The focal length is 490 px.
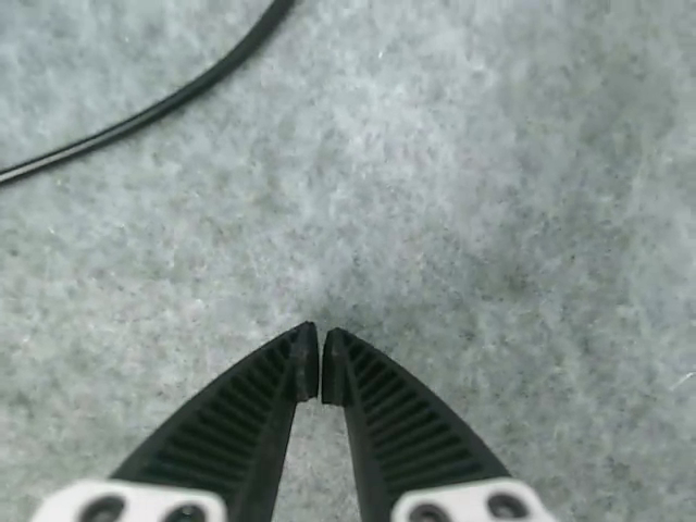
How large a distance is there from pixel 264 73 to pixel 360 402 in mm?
77

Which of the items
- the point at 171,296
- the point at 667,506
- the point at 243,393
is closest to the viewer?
the point at 243,393

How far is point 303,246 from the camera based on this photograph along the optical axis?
0.12m

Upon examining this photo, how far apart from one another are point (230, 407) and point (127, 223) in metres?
0.05

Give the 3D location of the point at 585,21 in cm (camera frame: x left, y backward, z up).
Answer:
(-5.6, -12.1, 5.9)

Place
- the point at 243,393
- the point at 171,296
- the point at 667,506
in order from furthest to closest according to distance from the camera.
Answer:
1. the point at 667,506
2. the point at 171,296
3. the point at 243,393

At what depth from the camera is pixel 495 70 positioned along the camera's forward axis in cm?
12.0

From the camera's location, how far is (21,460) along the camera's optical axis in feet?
0.40

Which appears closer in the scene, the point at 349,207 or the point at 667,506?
the point at 349,207

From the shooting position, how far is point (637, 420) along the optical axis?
142 mm

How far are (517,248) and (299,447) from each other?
0.256ft

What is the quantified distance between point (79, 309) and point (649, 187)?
0.15 m

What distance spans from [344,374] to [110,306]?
5.9 centimetres

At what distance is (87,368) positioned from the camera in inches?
4.75

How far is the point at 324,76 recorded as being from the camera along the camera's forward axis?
0.12 m

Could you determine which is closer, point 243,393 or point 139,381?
point 243,393

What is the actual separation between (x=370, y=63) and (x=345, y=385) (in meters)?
0.07

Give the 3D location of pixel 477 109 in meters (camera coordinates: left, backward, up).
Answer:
(-0.029, -0.121, 0.038)

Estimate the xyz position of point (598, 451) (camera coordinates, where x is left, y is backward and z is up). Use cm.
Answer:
(-6.9, -14.2, -5.5)

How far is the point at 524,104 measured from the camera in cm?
12.3

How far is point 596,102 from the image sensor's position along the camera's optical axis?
12.5 cm

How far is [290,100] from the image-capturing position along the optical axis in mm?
116

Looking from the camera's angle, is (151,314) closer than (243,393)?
No
